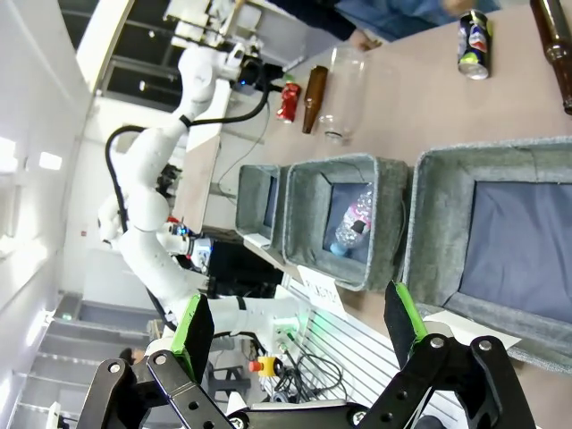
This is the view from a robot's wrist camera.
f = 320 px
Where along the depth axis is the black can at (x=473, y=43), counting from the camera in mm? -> 395 mm
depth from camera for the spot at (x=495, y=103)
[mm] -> 403 mm
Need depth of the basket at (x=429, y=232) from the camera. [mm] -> 431 mm
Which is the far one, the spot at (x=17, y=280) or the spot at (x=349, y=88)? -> the spot at (x=17, y=280)
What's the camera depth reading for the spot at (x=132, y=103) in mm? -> 5000 mm
